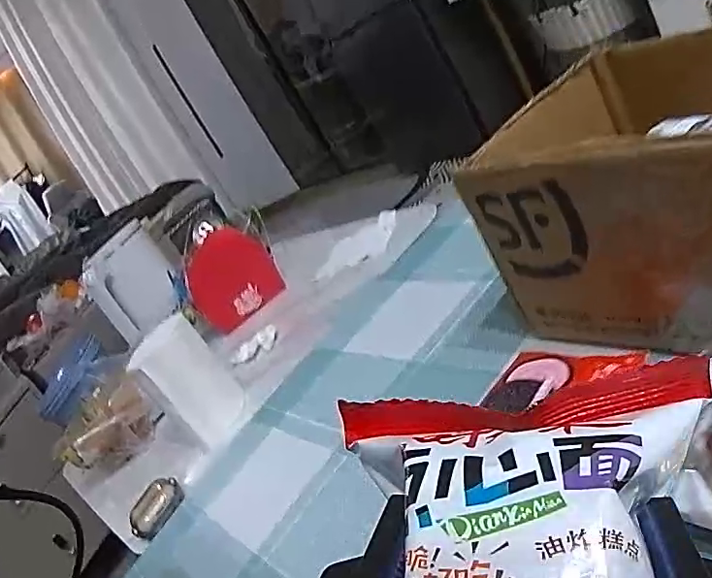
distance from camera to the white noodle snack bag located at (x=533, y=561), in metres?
Its depth is about 0.084 metres.

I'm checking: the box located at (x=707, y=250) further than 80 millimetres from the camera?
Yes.

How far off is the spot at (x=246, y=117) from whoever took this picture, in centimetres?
Estimated at 327.1 centimetres.

